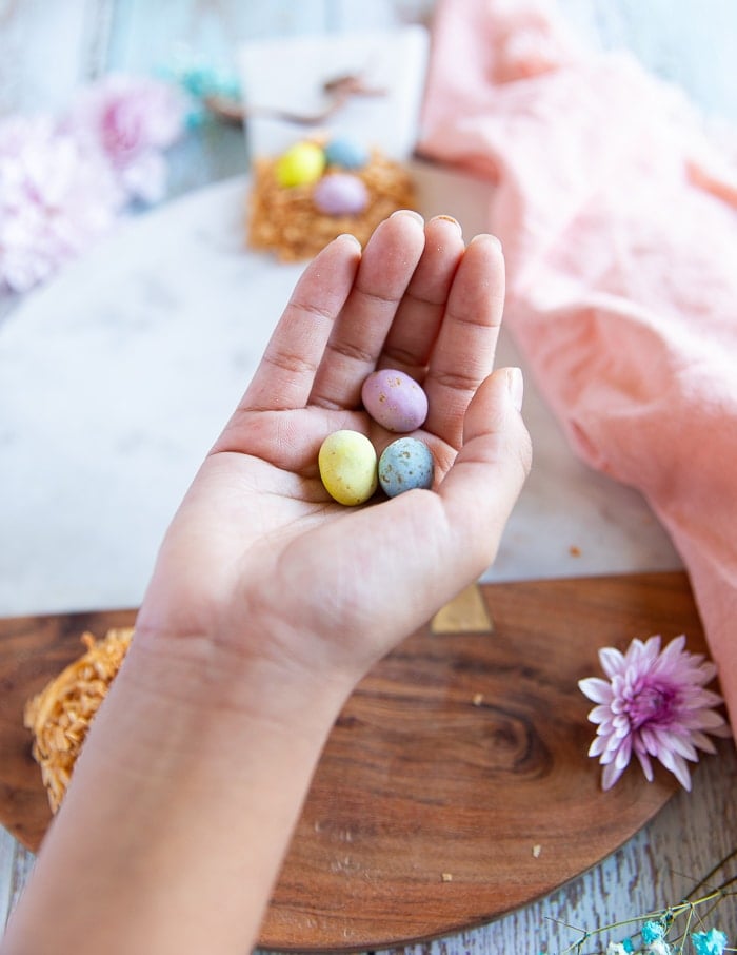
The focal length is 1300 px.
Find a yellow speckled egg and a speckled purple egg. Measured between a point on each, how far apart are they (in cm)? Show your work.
Yellow speckled egg: pixel (347, 467), depth ≈ 40.8 cm
Speckled purple egg: pixel (394, 400), depth ≈ 43.1 cm
Gap in the image plane ≈ 2.7 cm
Depth gap = 43.1 − 40.8 = 2.3 cm
Straight-line distance = √(gap in the image plane² + depth gap²) = √(2.7² + 2.3²) = 3.5 cm
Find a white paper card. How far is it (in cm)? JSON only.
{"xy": [324, 63], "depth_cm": 65.6}
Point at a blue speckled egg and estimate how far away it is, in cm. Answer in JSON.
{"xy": [405, 466], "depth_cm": 41.0}
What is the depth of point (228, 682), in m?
0.360
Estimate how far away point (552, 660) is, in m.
0.455
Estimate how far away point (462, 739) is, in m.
0.438
